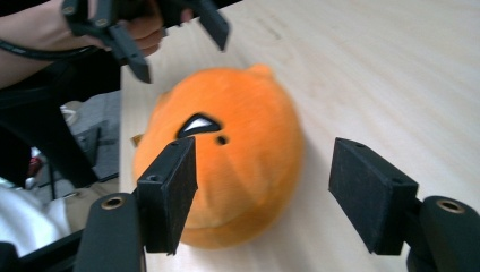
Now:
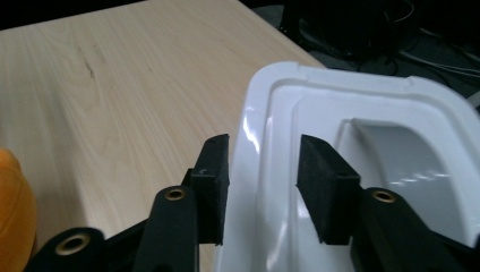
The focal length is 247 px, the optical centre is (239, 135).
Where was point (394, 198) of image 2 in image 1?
on the gripper
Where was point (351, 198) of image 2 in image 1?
on the gripper
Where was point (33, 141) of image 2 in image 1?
hidden
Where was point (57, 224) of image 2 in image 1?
hidden
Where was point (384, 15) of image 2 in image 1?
out of view
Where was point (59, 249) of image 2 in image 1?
on the gripper
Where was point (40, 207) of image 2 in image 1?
hidden
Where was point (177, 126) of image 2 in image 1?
[387, 70]
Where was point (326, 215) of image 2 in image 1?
on the gripper
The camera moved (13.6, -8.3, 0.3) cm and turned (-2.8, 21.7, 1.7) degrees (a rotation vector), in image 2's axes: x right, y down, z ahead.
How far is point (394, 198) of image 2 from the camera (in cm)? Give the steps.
Match in image 1: it moves with the camera, so can't triangulate
Depth by eye ≈ 6.7 cm
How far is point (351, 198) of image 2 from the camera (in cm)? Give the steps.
Match in image 1: it moves with the camera, so can't triangulate
Depth by eye ≈ 7.2 cm
